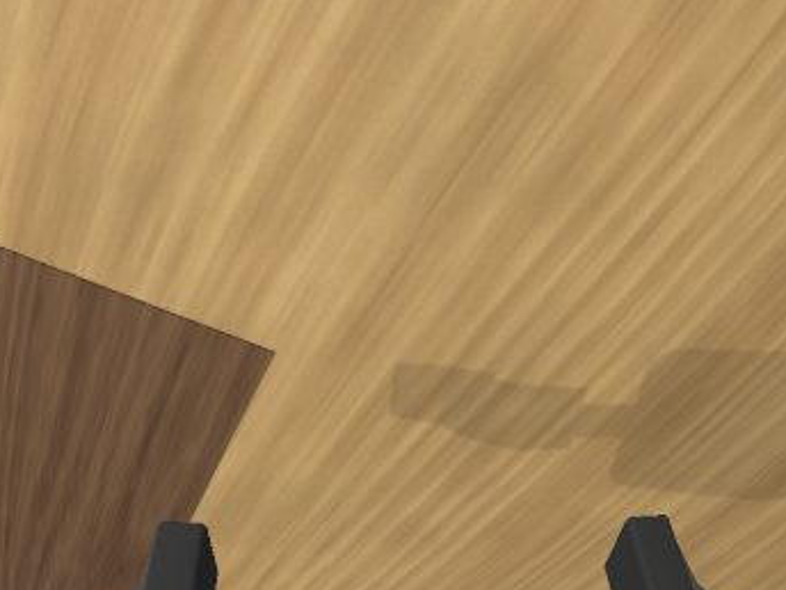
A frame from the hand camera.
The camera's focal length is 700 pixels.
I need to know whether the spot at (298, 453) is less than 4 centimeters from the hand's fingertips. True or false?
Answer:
false
